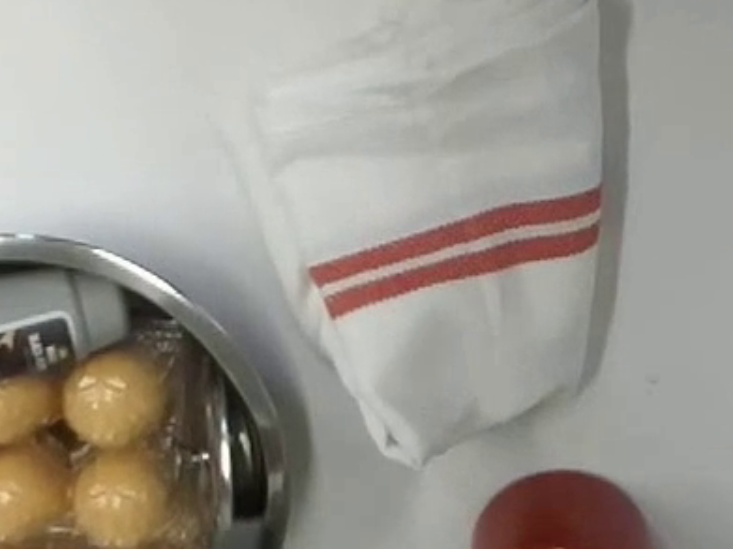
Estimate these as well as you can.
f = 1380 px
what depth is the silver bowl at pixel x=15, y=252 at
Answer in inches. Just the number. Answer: 20.8
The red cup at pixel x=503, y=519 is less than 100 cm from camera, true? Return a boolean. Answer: True
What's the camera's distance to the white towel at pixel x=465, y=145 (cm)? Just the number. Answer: 53.3
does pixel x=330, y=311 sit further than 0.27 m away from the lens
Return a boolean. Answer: True
